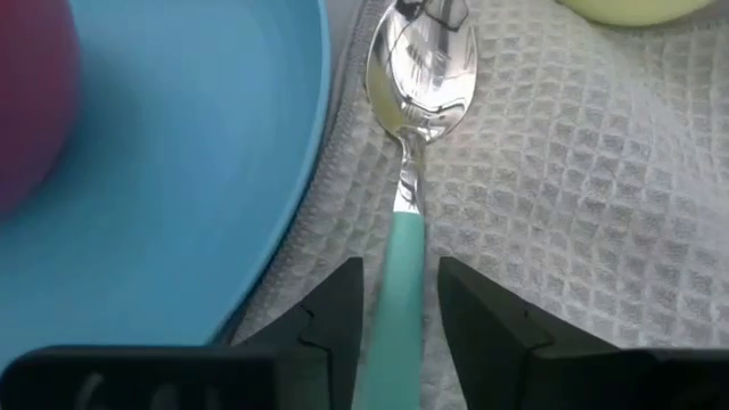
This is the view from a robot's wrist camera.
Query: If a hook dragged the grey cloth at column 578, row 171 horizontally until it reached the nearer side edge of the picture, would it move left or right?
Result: right
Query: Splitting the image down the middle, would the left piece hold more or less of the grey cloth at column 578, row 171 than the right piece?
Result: less
